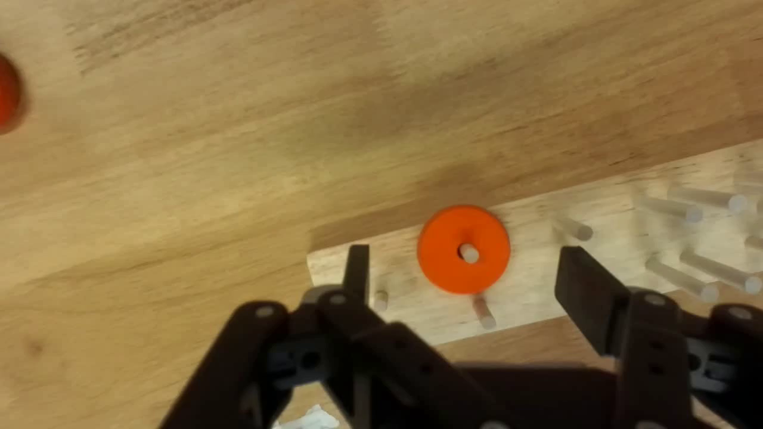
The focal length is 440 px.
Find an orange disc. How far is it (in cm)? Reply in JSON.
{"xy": [462, 225], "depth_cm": 17.9}
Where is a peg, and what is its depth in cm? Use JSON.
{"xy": [732, 276], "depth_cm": 15.7}
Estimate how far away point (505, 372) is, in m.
0.094
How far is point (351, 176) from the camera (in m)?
0.193
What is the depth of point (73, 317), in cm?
21.0
